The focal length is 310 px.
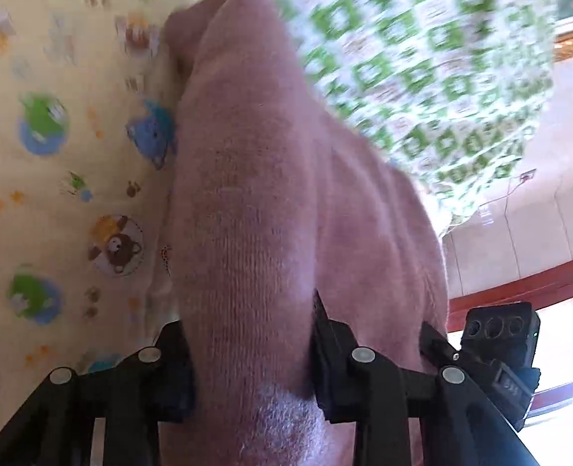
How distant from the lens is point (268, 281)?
88 mm

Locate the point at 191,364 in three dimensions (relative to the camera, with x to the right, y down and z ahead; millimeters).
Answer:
(-27, 40, 82)

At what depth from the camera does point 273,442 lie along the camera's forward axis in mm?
75

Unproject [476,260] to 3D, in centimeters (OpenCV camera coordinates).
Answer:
(146.9, 22.5, 203.2)

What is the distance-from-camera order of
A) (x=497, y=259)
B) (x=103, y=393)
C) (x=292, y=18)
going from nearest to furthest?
1. (x=103, y=393)
2. (x=292, y=18)
3. (x=497, y=259)

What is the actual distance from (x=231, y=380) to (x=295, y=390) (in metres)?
0.020

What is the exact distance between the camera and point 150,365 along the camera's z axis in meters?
0.072

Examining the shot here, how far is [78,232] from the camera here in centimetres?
13.0

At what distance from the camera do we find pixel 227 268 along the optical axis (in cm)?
8.7

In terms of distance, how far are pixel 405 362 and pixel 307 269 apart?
11.8cm

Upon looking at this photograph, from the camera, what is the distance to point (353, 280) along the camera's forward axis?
0.157 meters

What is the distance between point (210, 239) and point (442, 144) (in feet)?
1.468

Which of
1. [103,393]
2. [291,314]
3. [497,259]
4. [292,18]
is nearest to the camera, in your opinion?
[103,393]

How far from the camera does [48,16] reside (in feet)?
0.295

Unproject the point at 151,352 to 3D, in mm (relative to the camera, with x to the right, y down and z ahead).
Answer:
(-39, 36, 79)

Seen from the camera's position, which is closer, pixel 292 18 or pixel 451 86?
pixel 292 18

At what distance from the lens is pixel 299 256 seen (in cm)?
9.7

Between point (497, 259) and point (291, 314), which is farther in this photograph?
point (497, 259)

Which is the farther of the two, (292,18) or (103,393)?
(292,18)

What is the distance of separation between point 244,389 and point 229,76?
0.109 metres

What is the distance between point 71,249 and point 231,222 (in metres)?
0.099

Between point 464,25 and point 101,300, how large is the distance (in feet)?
1.295

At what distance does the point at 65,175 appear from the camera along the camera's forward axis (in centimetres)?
12.2
